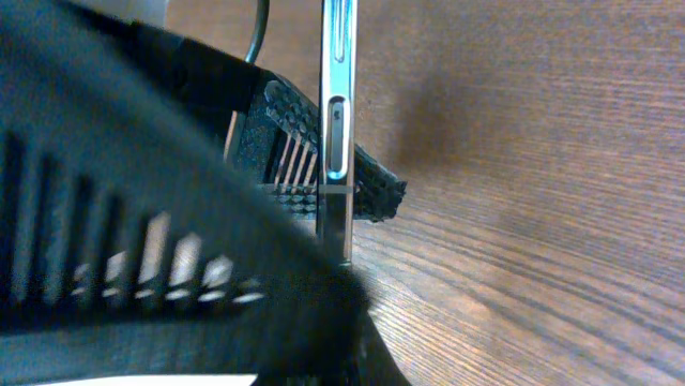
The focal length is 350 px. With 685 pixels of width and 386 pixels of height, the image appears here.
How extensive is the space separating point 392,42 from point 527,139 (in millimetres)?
95

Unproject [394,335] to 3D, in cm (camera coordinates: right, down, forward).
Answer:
(2.8, 7.3, 17.7)

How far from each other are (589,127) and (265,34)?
0.224 meters

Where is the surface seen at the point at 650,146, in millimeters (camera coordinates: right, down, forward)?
(119, -17, 131)

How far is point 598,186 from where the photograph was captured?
138 millimetres

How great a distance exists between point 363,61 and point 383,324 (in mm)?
152

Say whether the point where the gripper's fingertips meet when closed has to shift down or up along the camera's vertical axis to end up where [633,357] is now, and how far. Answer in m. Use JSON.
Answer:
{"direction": "down", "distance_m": 0.026}

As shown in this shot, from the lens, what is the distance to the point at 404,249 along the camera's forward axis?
18.1cm

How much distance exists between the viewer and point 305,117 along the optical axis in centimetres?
14.4

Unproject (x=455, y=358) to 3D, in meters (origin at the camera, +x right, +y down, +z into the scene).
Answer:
(0.054, 0.077, 0.160)

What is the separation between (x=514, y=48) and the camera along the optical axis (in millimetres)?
164

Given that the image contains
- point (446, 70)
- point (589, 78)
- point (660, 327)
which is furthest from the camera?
point (446, 70)

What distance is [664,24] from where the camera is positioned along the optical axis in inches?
5.28

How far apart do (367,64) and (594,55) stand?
113 millimetres

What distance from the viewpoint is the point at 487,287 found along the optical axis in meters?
0.156

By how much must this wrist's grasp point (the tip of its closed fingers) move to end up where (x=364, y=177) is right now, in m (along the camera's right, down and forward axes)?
(0.010, -0.041, 0.046)

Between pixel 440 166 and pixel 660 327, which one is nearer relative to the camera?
pixel 660 327

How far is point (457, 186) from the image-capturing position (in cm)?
17.0

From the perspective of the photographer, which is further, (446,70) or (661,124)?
(446,70)

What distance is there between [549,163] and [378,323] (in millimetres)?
113

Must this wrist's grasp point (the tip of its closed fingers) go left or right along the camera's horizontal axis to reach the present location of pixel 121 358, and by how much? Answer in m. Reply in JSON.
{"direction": "left", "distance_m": 0.033}

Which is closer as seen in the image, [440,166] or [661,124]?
[661,124]

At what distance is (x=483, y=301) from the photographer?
0.513 feet

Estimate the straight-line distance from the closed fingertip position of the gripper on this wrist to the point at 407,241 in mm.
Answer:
93

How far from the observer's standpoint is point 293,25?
9.86 inches

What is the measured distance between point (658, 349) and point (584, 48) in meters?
0.120

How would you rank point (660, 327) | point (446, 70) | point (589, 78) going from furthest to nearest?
point (446, 70) > point (589, 78) > point (660, 327)
